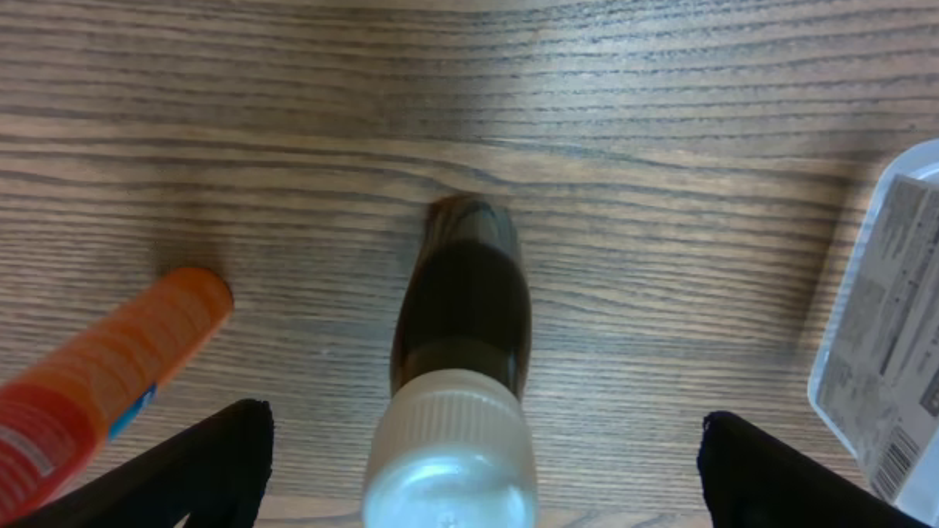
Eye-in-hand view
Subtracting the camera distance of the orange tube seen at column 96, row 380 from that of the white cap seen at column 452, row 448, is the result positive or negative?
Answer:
negative
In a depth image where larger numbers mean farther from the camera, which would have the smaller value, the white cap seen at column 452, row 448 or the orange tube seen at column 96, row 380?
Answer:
the white cap
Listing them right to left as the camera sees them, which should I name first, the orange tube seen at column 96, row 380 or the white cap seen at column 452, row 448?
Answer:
the white cap
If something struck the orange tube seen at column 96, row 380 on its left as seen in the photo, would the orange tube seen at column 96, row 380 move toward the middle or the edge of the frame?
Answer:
the middle
